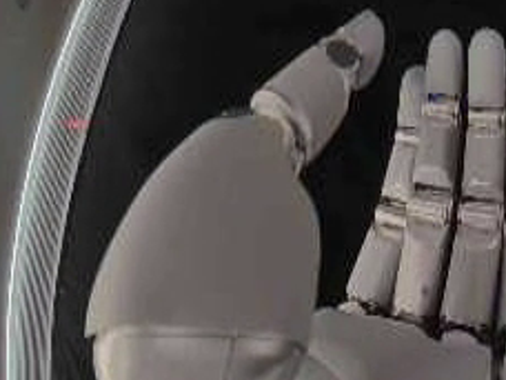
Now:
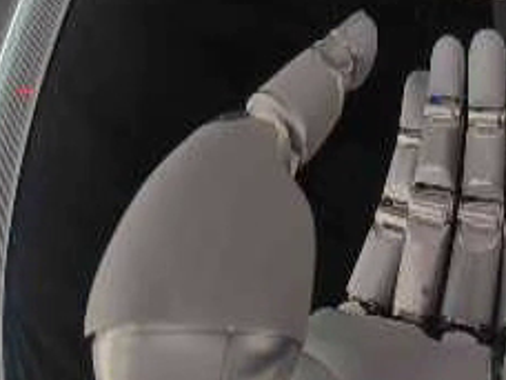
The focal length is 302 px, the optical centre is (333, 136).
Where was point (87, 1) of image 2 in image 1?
[133, 35]
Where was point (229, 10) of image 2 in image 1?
[279, 42]
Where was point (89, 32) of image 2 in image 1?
[136, 66]
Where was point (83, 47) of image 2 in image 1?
[130, 81]
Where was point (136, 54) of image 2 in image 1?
[185, 88]
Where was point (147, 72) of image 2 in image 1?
[198, 106]
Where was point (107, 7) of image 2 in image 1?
[153, 42]
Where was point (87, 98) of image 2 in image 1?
[137, 131]
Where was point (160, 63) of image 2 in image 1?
[211, 97]
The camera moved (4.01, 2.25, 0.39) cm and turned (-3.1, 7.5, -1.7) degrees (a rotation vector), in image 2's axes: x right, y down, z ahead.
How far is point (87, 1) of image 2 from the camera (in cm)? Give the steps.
Same point in image 1: (133, 35)
Lens distortion: too large to triangulate
Depth ≈ 111.7 cm
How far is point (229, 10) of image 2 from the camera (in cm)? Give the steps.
Same point in image 1: (279, 42)
Lens distortion: too large to triangulate
Depth ≈ 86.4 cm
